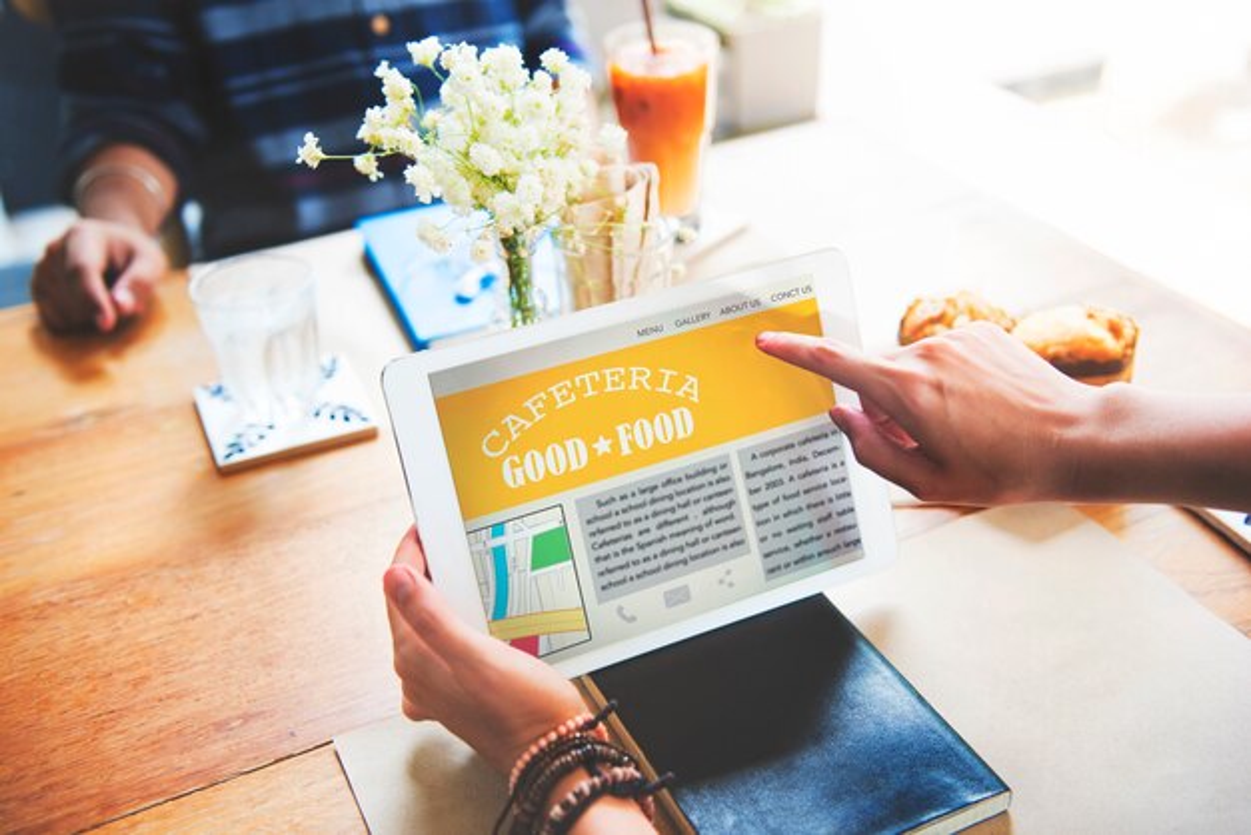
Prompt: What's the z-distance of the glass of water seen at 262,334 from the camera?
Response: Estimated at 899 mm.

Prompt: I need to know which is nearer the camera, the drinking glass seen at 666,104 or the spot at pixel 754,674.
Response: The spot at pixel 754,674, I think.

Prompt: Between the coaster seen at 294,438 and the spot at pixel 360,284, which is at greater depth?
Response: The spot at pixel 360,284, by depth.

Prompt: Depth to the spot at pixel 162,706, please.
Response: I'd say 768 mm.

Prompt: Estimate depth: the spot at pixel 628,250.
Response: Estimated at 893 mm.

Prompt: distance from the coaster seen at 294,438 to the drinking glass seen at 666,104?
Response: Estimated: 328 mm.

